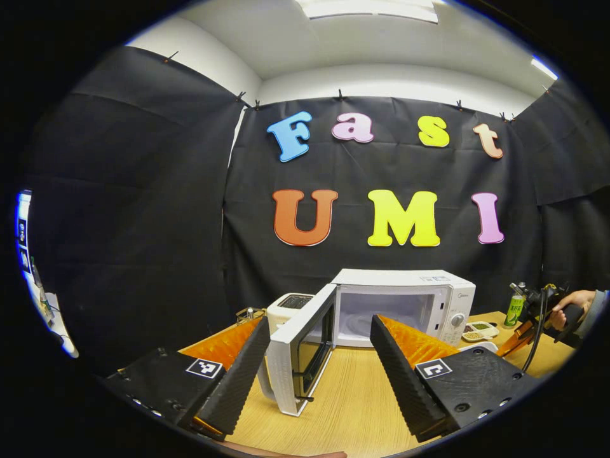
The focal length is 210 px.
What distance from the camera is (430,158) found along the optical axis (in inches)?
31.87

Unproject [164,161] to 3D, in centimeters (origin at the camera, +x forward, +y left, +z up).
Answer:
(69.0, 62.4, 33.3)

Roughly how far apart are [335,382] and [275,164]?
3.397ft

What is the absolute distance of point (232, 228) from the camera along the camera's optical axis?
0.983 meters

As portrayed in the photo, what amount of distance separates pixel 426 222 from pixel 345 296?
0.552 m

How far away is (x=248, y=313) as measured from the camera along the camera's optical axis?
1.786 feet

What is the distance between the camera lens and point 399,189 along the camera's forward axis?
0.844 metres

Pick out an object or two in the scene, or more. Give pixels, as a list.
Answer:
- microwave (406, 305)

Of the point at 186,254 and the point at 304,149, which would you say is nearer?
the point at 186,254

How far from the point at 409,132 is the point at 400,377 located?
3.734 feet

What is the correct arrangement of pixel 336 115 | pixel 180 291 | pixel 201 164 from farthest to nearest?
pixel 336 115 → pixel 201 164 → pixel 180 291

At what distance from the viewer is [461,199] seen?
741 mm

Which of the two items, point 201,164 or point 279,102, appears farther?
point 279,102

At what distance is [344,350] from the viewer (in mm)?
476

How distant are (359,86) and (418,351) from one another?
1505 millimetres

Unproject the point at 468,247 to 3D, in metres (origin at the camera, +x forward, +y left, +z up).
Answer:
(0.696, -0.733, -0.095)

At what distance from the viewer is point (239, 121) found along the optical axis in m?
1.042

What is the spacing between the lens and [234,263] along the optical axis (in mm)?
958
